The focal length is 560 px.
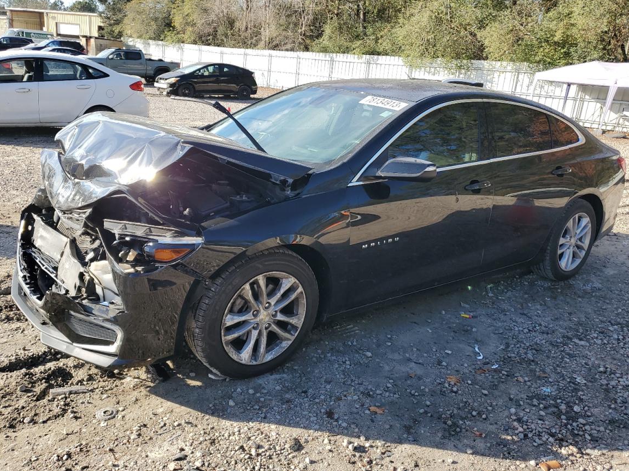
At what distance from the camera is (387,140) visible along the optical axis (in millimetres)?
3880

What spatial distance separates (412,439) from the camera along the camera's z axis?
3146 mm

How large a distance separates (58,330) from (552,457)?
2.85 m

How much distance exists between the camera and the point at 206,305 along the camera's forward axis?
124 inches

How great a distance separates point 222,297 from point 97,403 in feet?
3.12

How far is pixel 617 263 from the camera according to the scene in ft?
20.5

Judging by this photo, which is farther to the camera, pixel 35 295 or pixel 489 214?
pixel 489 214

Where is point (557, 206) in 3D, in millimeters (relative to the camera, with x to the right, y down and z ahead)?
(2164, -263, 5086)

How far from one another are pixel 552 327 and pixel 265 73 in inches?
1121

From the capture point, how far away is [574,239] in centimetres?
549

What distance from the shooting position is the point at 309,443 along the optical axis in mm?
3028

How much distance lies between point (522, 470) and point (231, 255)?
1.94m

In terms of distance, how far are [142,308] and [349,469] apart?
1.37 m

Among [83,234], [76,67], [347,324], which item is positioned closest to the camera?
[83,234]

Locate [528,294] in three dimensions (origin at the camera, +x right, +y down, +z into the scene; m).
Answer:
(1.97, 0.55, 5.25)

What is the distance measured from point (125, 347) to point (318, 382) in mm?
1234

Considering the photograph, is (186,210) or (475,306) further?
(475,306)

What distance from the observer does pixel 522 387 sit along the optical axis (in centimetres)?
375

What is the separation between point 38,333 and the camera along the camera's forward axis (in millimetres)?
3837

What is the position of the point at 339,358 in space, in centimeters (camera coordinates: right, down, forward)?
(17, 85, 386)

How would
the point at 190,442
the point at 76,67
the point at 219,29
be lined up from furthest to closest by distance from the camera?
the point at 219,29
the point at 76,67
the point at 190,442

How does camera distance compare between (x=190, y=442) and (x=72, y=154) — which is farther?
(x=72, y=154)

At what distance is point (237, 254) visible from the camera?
319 cm
